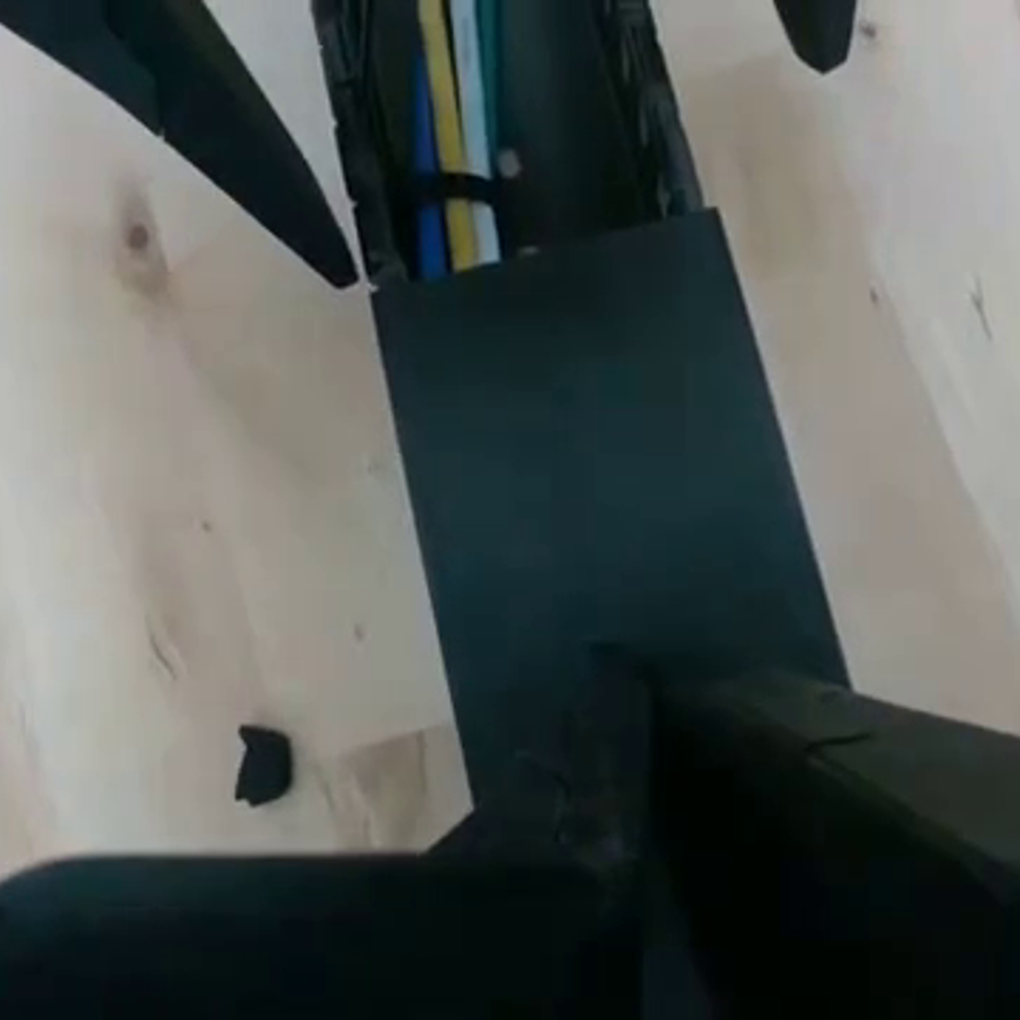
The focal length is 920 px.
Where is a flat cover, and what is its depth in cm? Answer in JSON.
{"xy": [596, 485], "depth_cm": 11.9}
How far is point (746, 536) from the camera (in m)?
0.116
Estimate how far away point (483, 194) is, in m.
0.136
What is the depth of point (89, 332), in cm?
18.5
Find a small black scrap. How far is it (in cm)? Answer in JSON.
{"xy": [262, 763], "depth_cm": 16.5}
